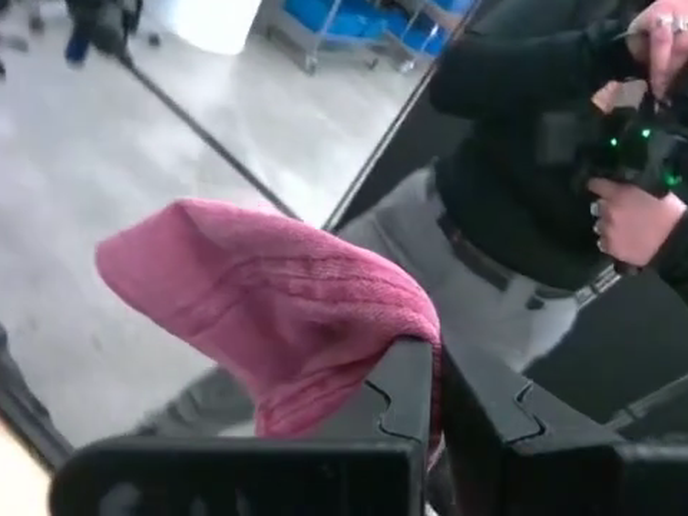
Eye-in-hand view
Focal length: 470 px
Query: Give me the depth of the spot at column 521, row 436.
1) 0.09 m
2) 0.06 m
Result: 2) 0.06 m
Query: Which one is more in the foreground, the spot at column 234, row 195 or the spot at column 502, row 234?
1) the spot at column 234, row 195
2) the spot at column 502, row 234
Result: 2) the spot at column 502, row 234
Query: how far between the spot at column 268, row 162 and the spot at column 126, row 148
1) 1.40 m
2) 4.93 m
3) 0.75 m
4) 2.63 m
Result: 3) 0.75 m
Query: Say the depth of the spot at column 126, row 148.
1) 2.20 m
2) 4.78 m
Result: 1) 2.20 m
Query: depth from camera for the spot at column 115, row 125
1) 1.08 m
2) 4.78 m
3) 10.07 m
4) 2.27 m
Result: 4) 2.27 m
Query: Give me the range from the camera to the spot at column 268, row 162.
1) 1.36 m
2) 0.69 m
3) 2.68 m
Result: 3) 2.68 m
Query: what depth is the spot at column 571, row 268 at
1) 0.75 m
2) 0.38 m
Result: 1) 0.75 m
